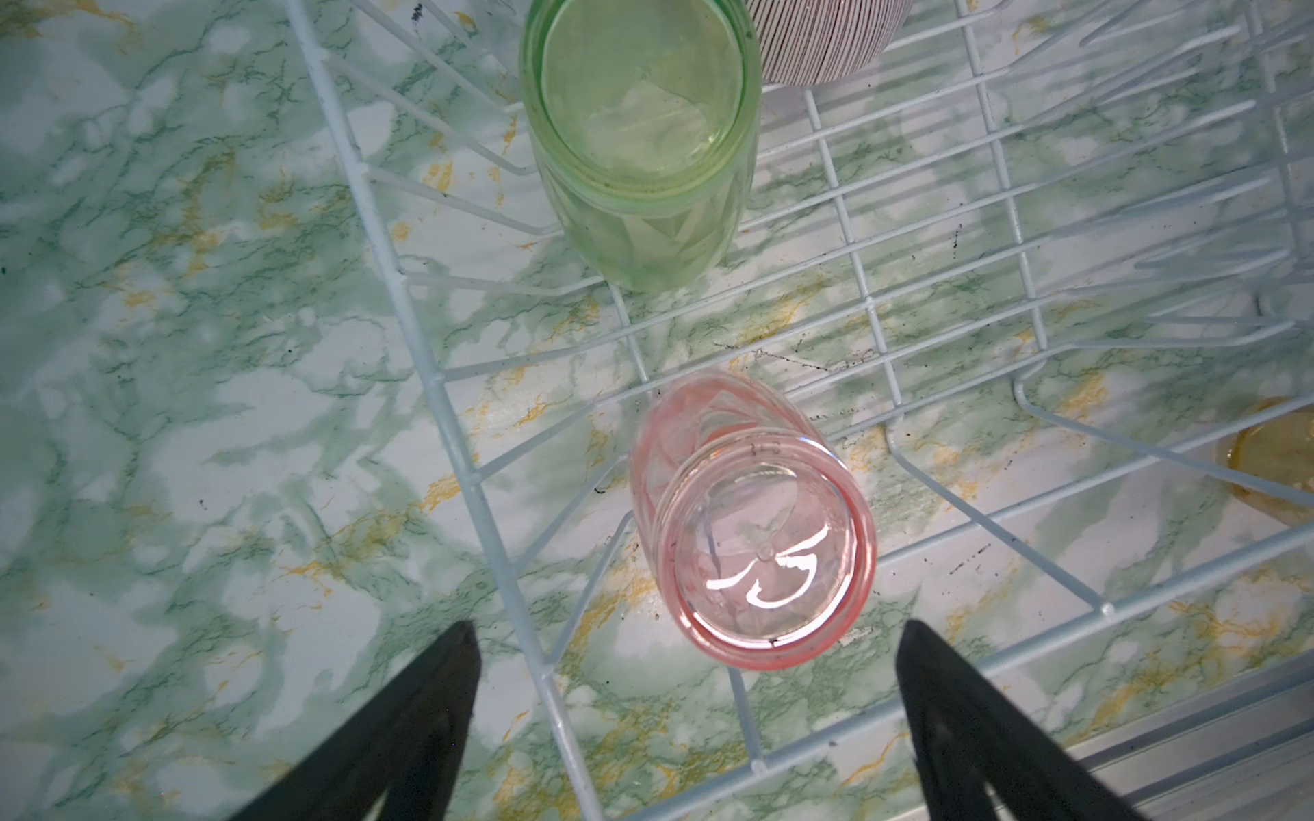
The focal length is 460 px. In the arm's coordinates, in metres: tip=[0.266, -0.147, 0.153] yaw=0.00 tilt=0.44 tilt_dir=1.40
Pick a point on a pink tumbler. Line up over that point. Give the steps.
Pink tumbler: at (750, 508)
Going straight down, the gripper lands at: (672, 580)
Error right in the image ≈ 0.021 m
Error up in the image ≈ 0.017 m
Image right, in the arm's axes = (cos(yaw), sin(yaw)) = (cos(0.00), sin(0.00)) = (1.000, 0.000)
Image up, in the arm's axes = (-sin(yaw), cos(yaw)) = (0.000, 1.000)
Move = error right × image right + error up × image up = 0.021 × (1.000, 0.000) + 0.017 × (0.000, 1.000) = (0.021, 0.017) m
Goal = tip + move = (0.266, -0.147) + (0.021, 0.017) = (0.287, -0.130) m
Distance to move = √(0.021² + 0.017²) = 0.027 m
Already lined up (within 0.02 m)? 0.027 ≥ 0.02, so no
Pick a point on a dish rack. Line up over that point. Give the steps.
Dish rack: at (1202, 271)
Going straight down, the gripper lands at: (672, 580)
Error right in the image ≈ 0.303 m
Error up in the image ≈ 0.099 m
Image right, in the arm's axes = (cos(yaw), sin(yaw)) = (cos(0.00), sin(0.00)) = (1.000, 0.000)
Image up, in the arm's axes = (-sin(yaw), cos(yaw)) = (0.000, 1.000)
Move = error right × image right + error up × image up = 0.303 × (1.000, 0.000) + 0.099 × (0.000, 1.000) = (0.303, 0.099) m
Goal = tip + move = (0.266, -0.147) + (0.303, 0.099) = (0.569, -0.048) m
Distance to move = √(0.303² + 0.099²) = 0.319 m
Already lined up (within 0.02 m)? 0.319 ≥ 0.02, so no
